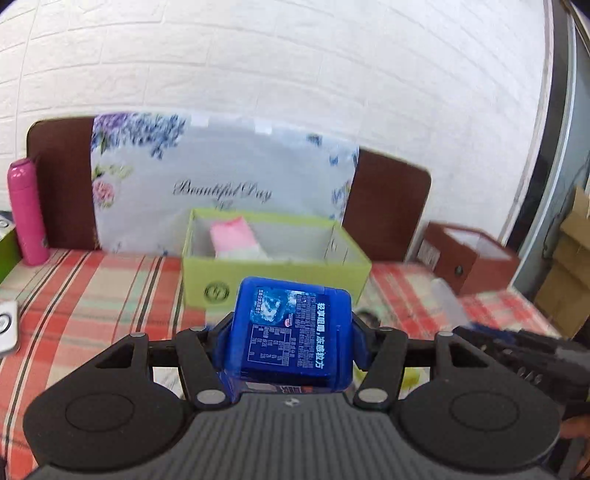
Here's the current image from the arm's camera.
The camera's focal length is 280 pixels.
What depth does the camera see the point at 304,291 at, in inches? 5.0 inches
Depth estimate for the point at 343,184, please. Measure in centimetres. 51.3 centimetres
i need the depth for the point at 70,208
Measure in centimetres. 38.5 centimetres
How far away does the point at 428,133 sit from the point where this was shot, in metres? 0.527 metres
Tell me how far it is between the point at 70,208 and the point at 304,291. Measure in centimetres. 50.2 centimetres
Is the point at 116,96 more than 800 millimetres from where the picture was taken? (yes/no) No
